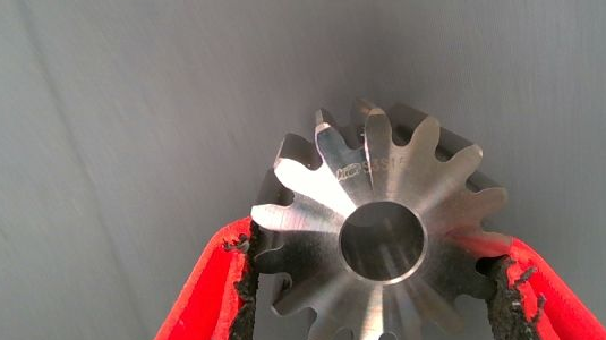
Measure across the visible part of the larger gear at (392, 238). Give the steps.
True span ≈ 4.4 cm
Endpoints: (263, 187), (479, 273)
Span in the image = sqrt((479 - 263)^2 + (273 - 187)^2) = 232 px
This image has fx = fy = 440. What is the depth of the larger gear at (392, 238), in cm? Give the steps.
Depth = focal length * true span / span in the image = 440 * 4.4 / 232 = 8.3 cm
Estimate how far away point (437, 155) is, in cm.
8.3
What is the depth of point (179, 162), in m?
0.143
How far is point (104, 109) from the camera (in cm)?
13.7
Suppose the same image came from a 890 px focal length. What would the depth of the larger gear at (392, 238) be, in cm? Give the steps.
Depth = focal length * true span / span in the image = 890 * 4.4 / 232 = 16.9 cm
